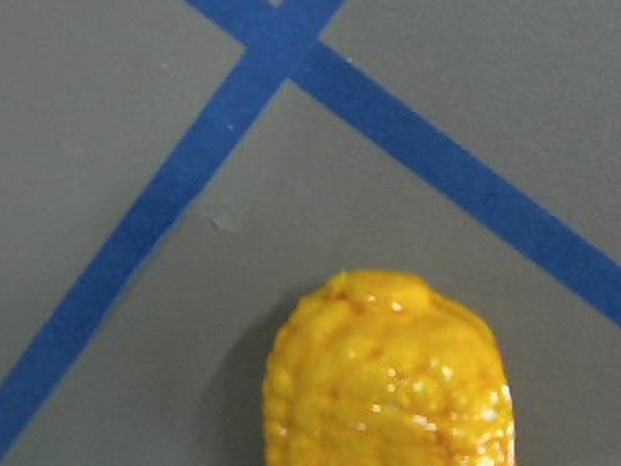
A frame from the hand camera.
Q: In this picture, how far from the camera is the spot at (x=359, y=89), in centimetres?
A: 15 cm.
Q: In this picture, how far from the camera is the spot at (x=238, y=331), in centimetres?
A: 16 cm.
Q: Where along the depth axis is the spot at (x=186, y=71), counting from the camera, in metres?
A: 0.15 m.
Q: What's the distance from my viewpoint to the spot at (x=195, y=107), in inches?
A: 6 in.
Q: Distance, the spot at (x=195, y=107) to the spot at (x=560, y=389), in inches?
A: 4 in.
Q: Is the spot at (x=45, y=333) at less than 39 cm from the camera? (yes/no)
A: Yes.
